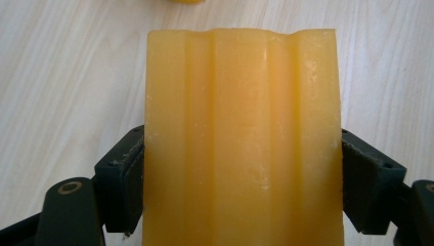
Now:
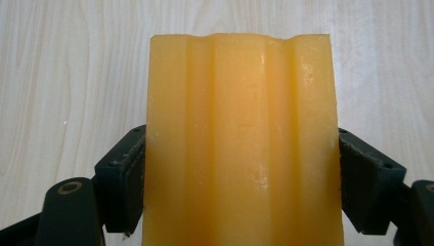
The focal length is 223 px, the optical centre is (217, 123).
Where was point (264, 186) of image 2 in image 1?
moved
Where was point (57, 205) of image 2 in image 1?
on the gripper
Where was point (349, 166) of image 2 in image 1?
on the gripper
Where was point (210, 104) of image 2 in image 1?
moved
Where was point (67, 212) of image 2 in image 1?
on the gripper
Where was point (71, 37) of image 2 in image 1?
out of view
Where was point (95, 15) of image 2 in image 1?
out of view
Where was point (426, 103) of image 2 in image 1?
out of view
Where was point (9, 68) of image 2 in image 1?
out of view
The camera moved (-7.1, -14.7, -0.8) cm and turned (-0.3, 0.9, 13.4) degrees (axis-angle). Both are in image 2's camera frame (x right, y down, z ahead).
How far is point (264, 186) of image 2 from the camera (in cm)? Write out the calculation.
Match in image 1: it moved, so can't triangulate
Depth by eye ≈ 7.3 cm
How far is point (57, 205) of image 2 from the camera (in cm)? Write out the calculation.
Match in image 1: it moves with the camera, so can't triangulate
Depth by eye ≈ 5.6 cm
